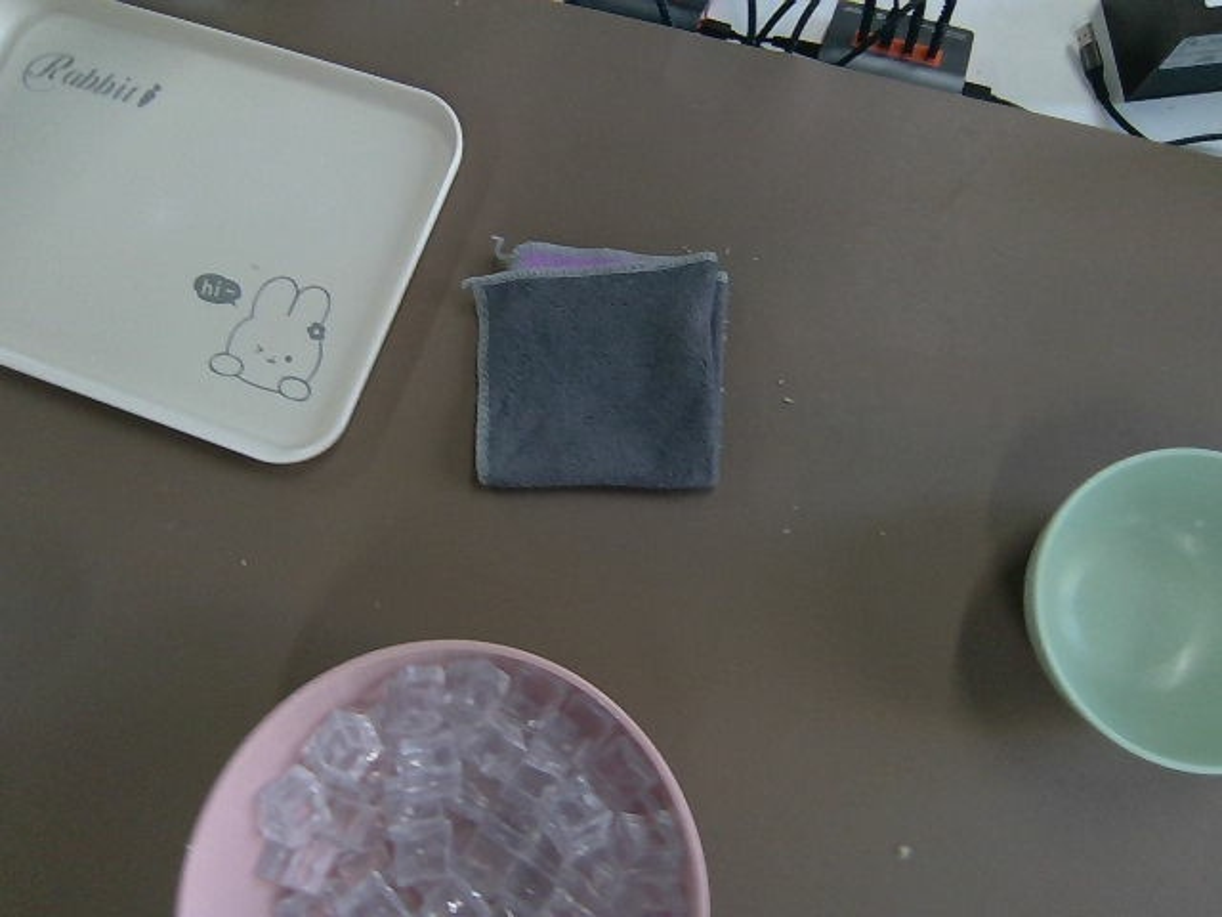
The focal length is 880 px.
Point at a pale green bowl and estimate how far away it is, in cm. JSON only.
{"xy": [1127, 562], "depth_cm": 41.5}
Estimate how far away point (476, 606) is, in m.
0.443
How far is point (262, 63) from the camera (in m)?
0.509
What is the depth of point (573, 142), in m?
0.489
